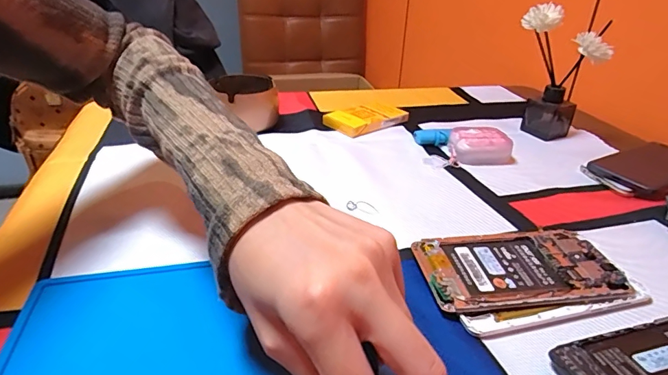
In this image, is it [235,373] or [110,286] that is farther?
[110,286]

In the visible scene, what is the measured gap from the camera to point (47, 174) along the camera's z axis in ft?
1.418

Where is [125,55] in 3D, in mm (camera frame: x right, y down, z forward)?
(-151, -96, 327)

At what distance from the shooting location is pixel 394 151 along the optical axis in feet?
1.690

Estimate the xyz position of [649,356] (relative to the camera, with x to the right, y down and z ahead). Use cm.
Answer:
(18.0, 9.6, 24.9)

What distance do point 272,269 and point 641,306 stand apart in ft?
0.881

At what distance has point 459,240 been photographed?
1.108ft

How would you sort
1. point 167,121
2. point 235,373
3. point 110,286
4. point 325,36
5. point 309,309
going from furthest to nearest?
point 325,36 → point 110,286 → point 167,121 → point 235,373 → point 309,309

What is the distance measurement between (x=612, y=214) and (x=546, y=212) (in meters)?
0.060

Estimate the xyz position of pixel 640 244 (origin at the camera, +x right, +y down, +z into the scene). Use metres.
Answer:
(0.263, 0.049, 0.374)

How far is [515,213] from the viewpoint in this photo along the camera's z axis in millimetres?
401

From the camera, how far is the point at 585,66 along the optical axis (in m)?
0.763

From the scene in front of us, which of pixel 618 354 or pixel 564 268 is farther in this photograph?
pixel 564 268

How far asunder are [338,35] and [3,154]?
4.342 ft

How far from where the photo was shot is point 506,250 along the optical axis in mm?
331

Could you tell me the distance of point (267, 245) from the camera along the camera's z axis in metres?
0.191

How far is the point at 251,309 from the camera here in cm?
19.2

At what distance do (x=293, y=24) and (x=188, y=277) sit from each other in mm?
1266

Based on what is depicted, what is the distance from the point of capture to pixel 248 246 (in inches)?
7.74

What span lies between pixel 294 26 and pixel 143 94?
1219 mm

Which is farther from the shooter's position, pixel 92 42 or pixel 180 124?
pixel 92 42

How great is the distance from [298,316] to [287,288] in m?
0.013

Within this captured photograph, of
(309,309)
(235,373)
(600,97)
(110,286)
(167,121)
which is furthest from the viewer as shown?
(600,97)
